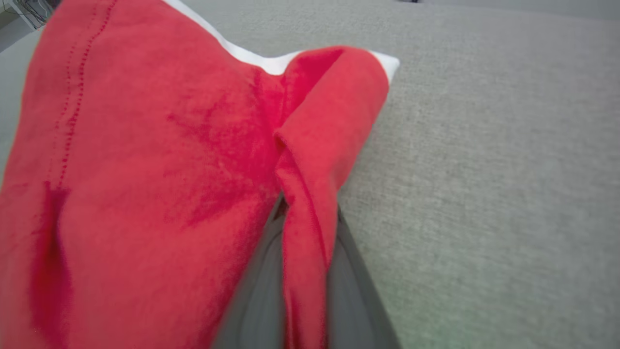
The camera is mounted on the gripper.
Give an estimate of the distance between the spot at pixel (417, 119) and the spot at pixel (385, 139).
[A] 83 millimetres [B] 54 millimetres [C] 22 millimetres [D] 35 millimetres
[C] 22 millimetres
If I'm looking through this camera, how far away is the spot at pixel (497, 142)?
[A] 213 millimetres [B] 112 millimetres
[B] 112 millimetres
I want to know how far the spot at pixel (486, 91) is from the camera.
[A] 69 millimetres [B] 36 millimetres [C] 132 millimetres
[C] 132 millimetres
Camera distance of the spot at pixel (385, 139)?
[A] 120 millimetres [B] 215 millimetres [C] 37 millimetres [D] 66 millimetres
[A] 120 millimetres
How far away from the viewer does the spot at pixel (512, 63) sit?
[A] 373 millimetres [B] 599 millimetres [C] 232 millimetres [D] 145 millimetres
[D] 145 millimetres
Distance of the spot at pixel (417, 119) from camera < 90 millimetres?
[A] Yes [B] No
[B] No
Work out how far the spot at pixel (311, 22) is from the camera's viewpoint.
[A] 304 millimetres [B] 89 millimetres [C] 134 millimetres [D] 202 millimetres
[D] 202 millimetres
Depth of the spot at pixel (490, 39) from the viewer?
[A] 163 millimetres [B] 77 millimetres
[A] 163 millimetres
